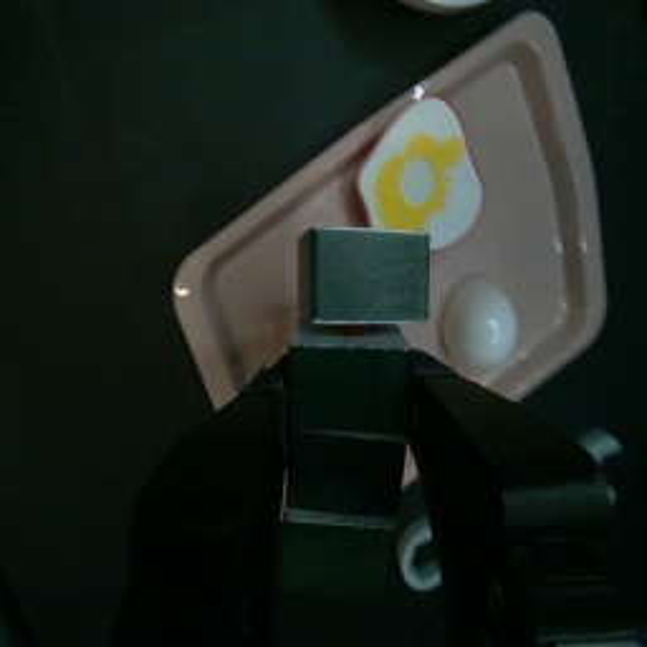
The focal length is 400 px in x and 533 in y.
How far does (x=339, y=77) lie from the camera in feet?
0.667

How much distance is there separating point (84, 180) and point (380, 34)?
6.29 inches

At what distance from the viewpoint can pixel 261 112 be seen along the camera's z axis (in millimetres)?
202

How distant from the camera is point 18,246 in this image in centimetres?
19.7

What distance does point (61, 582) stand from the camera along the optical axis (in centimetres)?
22.9

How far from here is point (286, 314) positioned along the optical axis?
0.705ft

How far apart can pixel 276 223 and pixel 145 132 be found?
73mm

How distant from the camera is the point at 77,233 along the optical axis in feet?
0.659

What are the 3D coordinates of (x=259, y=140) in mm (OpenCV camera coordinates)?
(-34, -70, 204)

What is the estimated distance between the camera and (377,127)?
20.2 cm

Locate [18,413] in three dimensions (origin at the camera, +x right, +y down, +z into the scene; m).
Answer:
(-0.165, 0.037, 0.211)

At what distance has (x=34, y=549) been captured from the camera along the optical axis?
22.4cm

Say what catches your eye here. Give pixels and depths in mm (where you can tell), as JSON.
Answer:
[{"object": "pink tray", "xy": [266, 256], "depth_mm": 208}, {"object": "fried egg", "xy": [425, 180]}, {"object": "white egg", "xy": [473, 317], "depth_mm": 218}]

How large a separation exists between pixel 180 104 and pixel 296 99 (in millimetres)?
58

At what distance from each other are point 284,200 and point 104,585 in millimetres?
198
